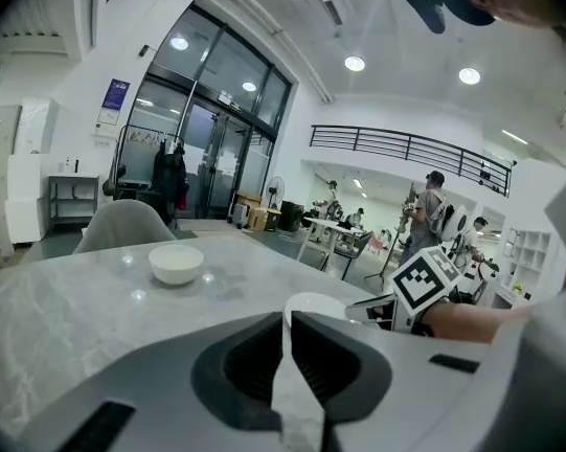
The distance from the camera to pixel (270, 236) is 344.9 centimeters.
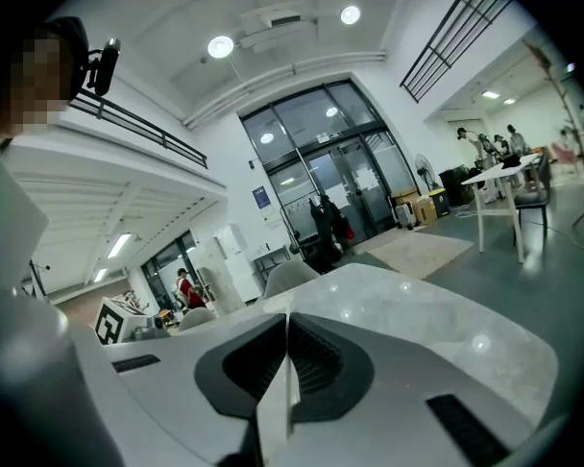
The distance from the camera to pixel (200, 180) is 233.9 centimeters.
